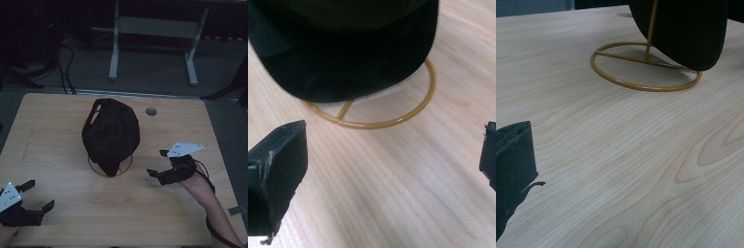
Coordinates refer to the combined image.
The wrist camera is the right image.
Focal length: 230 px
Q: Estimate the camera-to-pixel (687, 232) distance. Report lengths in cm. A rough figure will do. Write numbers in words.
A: fourteen centimetres
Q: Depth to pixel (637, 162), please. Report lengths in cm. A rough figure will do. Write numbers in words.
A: eighteen centimetres
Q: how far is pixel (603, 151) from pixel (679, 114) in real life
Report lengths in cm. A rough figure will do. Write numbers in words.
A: ten centimetres
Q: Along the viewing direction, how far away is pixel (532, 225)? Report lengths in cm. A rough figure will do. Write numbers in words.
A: thirteen centimetres
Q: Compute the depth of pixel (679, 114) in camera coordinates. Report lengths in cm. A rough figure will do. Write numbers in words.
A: twenty-three centimetres
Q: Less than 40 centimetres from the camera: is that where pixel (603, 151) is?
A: yes
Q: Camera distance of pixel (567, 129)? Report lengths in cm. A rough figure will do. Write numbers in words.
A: twenty centimetres
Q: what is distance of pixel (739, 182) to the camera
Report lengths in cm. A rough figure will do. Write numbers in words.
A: seventeen centimetres
